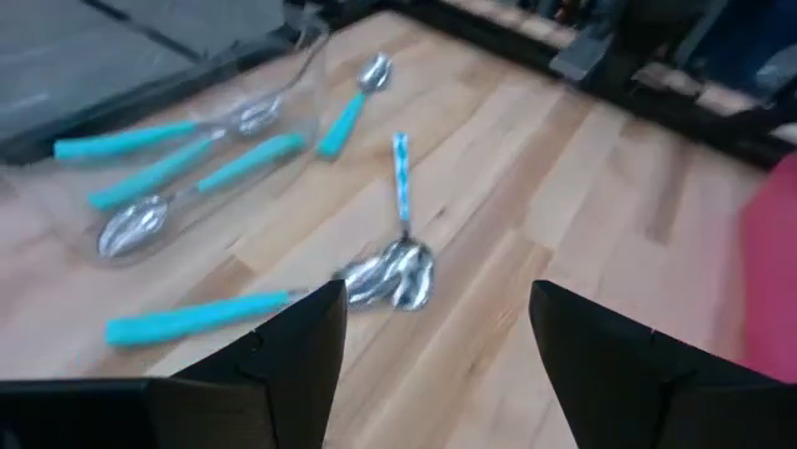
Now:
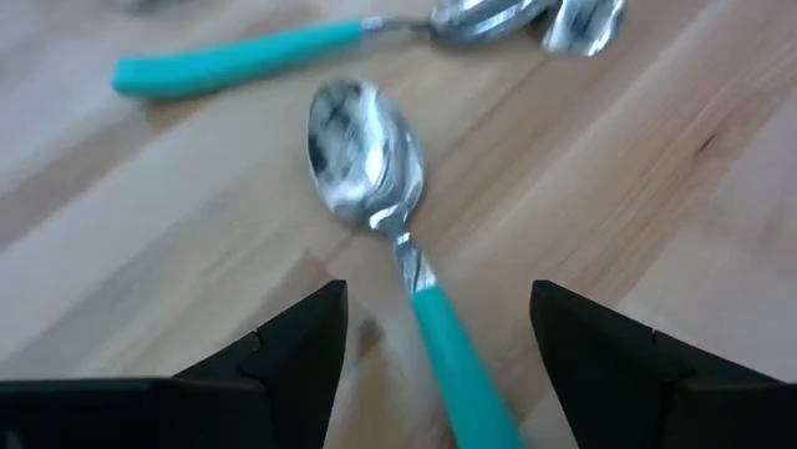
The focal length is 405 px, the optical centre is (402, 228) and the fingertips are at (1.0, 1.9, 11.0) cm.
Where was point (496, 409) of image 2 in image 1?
out of view
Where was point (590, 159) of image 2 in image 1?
[417, 381]
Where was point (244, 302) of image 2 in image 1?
out of view
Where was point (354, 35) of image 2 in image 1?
[270, 306]
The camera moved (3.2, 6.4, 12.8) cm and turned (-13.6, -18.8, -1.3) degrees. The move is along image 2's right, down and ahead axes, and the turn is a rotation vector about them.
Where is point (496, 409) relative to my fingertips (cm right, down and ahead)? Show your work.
In image 1: out of view, so can't triangulate
Estimated depth ≈ 10.4 cm
Right of the camera = (x − centre x) × depth ÷ focal length = (496 − 402) × 10.4 ÷ 405 = 2.4 cm
Down from the camera = (y − centre y) × depth ÷ focal length = (409 − 228) × 10.4 ÷ 405 = 4.6 cm
Offset = (right, down, depth) − fingertips = (2.4, 4.6, 10.4) − (1.0, 1.9, 11.0) = (1.4, 2.7, -0.6) cm
If I closed now, would that point be between the fingertips? no
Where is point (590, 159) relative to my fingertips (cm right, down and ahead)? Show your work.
In image 1: (417, 381)
Lens distortion: small
Corrected for the turn = (417, 381) rotated by (13.6, 18.8, 1.3) degrees = (550, 286)
Shift in y = 286 − 159 = 127 px
Pixels from centre = 286 − 228 = 58 px
Depth = (focal length × move down − pixels from centre × move ahead) ÷ shift = (405 × 6.4 − 58 × 12.8) ÷ 127 = (2592 − 742.4) ÷ 127 = 1849.6 ÷ 127 = 14.6 cm
Right of the camera = (x − centre x) × depth ÷ focal length = (590 − 402) × 14.6 ÷ 405 = 6.8 cm
Down from the camera = (y − centre y) × depth ÷ focal length = (159 − 228) × 14.6 ÷ 405 = -2.5 cm
Offset = (right, down, depth) − fingertips = (6.8, -2.5, 14.6) − (1.0, 1.9, 11.0) = (5.8, -4.4, 3.6) cm
If I closed now, would that point be between the fingertips? no
